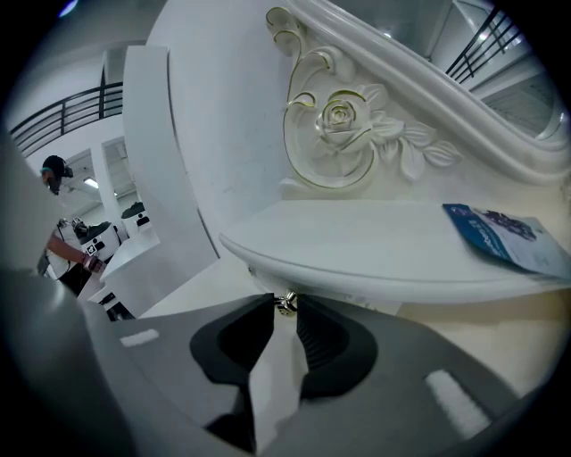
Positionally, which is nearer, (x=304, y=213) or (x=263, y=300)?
(x=263, y=300)

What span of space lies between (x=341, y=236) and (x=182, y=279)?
32.79 inches

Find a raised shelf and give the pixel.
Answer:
(374, 245)

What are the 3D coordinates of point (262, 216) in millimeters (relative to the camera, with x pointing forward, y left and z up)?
(172, 29, 15)

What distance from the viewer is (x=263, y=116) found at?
222 mm

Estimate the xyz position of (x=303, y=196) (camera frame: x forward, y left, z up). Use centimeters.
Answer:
(20.1, -2.8, 4.8)

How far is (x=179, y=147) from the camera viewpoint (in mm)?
495

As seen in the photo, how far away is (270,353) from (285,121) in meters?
0.271

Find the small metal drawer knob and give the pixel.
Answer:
[287,304]

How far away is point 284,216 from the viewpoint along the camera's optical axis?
0.505ft

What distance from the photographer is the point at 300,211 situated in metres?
0.160

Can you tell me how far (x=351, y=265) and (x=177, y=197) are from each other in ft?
2.456

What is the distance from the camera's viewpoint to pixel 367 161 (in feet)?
0.426

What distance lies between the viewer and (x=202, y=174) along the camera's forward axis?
0.461 metres

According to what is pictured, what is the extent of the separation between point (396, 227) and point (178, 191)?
2.535 ft

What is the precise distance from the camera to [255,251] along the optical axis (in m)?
0.097

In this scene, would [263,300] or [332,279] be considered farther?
[263,300]

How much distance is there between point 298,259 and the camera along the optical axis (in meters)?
0.081

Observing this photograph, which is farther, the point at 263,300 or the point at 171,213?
the point at 171,213
